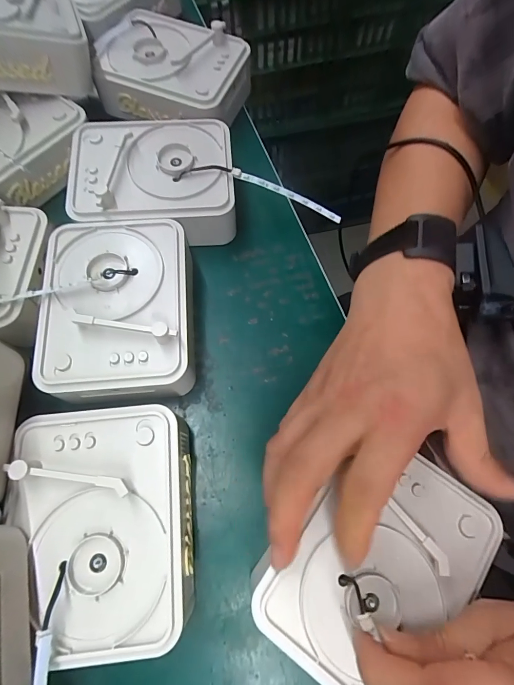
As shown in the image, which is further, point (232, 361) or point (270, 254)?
point (270, 254)

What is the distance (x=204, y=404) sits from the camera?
264 mm

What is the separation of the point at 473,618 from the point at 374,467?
82 mm

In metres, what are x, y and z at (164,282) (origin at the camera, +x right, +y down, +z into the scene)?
(-0.064, -0.041, 0.252)

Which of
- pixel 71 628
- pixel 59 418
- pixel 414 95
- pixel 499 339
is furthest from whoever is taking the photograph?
pixel 414 95

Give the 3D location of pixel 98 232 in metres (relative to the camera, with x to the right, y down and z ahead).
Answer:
(-0.115, -0.080, 0.263)

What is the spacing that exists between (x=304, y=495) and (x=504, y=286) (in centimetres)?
17.0

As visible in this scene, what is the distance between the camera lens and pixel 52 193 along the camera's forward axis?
0.31 m

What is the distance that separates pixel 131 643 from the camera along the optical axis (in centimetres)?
18.1

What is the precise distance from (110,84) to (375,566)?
42.0 centimetres

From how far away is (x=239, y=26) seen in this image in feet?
2.05

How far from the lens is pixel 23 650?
0.564 feet

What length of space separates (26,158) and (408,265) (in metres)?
0.30

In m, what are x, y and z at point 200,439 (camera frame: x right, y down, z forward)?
(-0.040, 0.068, 0.256)

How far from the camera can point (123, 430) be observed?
217 mm

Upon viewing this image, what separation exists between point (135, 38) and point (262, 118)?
1.750 feet

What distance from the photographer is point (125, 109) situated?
1.115ft

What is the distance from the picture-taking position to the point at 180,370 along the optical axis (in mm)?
231

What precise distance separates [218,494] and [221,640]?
8.2cm

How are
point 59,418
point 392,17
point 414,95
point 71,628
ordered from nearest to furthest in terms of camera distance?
point 71,628 < point 59,418 < point 414,95 < point 392,17

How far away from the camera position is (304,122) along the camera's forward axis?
0.80 meters

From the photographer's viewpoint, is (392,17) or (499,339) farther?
(392,17)

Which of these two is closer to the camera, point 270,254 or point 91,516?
point 91,516
